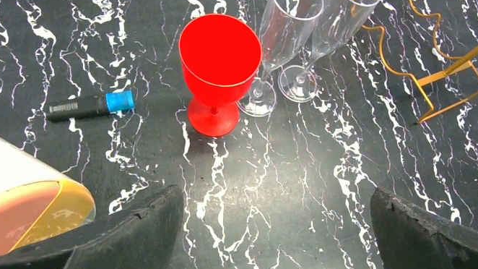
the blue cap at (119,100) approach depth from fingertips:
24.1 centimeters
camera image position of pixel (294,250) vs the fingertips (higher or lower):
lower
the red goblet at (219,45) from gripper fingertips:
25.9 centimeters
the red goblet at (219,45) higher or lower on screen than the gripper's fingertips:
higher
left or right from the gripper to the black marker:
left
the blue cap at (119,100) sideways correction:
left 21.6 centimeters
